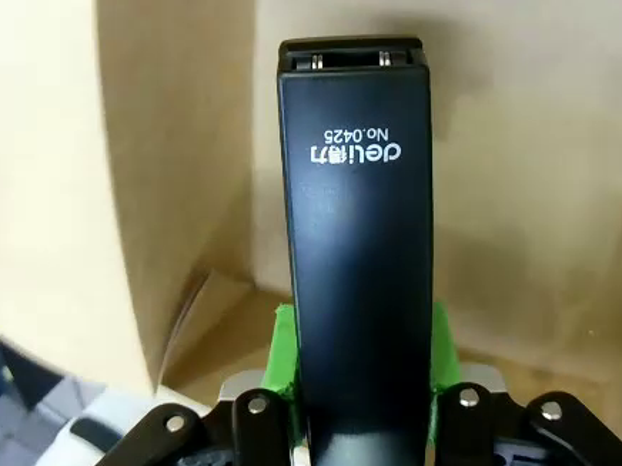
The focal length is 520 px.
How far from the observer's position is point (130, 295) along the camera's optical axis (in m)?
0.17

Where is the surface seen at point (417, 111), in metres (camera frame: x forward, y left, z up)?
(0.093, -0.020, 0.022)

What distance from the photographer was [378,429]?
11.7 cm

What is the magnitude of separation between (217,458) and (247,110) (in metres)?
0.15

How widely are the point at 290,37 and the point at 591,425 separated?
0.551 feet

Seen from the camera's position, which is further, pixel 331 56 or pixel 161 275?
pixel 161 275

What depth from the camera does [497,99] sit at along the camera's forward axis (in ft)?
0.56

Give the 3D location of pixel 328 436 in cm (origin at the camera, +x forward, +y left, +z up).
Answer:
(11.9, -0.4, -4.9)

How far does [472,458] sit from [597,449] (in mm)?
24

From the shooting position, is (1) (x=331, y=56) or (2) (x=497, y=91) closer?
(1) (x=331, y=56)

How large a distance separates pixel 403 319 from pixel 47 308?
15.8 centimetres

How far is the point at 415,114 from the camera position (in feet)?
0.31

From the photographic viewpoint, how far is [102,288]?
17.5 centimetres

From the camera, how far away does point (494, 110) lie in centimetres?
17.4

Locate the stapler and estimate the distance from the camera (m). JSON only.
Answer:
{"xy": [358, 271], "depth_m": 0.104}

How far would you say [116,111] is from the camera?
143 millimetres

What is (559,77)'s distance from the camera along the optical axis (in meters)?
0.16

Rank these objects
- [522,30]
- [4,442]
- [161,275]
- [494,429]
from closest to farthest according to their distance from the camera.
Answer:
1. [494,429]
2. [522,30]
3. [161,275]
4. [4,442]
